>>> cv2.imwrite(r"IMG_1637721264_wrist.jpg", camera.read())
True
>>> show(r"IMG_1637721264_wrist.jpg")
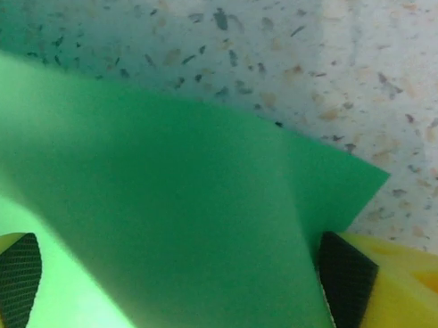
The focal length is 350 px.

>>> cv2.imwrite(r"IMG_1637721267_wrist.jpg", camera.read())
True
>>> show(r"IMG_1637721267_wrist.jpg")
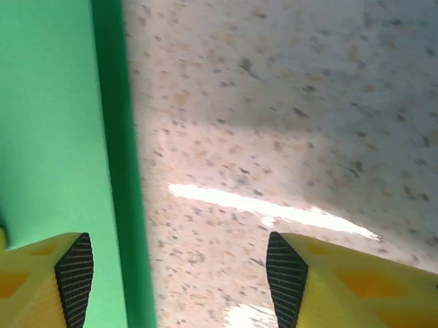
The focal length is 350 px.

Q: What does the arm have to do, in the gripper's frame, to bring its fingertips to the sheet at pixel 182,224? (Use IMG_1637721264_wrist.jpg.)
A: It's 1 millimeter to the right, 4 millimeters up and 5 millimeters forward.
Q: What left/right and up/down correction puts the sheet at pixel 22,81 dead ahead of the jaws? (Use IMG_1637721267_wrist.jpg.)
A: Roughly 57 millimeters to the left and 29 millimeters up.
